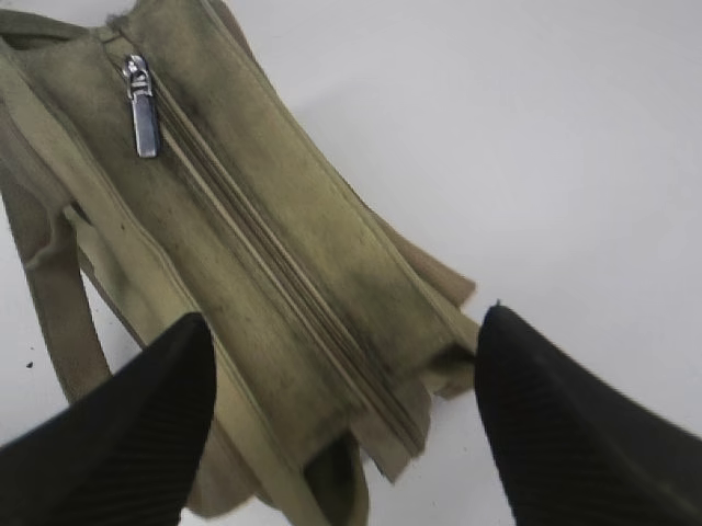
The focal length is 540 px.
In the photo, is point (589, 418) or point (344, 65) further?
point (344, 65)

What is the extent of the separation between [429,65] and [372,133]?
87mm

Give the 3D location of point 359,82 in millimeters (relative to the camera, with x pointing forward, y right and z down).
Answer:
(452, 5, -135)

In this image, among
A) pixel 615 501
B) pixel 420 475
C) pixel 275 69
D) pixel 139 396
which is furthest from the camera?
pixel 275 69

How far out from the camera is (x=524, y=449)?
0.095m

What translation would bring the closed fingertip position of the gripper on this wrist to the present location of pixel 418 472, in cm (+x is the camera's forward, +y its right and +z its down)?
(23.0, 4.3, 12.4)

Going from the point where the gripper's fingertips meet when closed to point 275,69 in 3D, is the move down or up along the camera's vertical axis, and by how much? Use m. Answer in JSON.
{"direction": "up", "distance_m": 0.169}

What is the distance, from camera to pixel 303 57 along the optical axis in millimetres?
454

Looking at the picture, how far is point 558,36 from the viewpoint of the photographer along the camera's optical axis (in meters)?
0.503

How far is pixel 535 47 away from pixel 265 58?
0.244 metres

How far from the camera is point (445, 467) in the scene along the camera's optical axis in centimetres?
35.5

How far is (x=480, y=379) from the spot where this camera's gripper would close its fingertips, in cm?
3.0

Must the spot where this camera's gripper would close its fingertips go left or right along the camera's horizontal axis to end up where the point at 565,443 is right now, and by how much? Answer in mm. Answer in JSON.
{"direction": "right", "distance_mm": 32}

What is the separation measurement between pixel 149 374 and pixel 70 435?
0.018m

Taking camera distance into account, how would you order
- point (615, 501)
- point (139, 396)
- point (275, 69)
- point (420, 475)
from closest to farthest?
point (615, 501) → point (139, 396) → point (420, 475) → point (275, 69)

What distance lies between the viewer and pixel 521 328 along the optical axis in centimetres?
10.6

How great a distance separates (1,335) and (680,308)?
48.6cm

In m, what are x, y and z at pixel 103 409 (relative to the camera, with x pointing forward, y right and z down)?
(0.081, -0.038, 0.025)

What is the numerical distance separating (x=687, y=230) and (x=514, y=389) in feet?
1.406

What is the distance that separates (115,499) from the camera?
74mm

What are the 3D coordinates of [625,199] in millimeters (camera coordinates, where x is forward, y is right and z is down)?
(452, 227, -36)

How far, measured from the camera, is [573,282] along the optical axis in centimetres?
41.9

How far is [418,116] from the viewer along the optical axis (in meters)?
0.448

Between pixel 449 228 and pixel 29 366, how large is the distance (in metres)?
0.304

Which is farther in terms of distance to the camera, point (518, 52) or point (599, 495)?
point (518, 52)

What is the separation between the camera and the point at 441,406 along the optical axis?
0.370 m
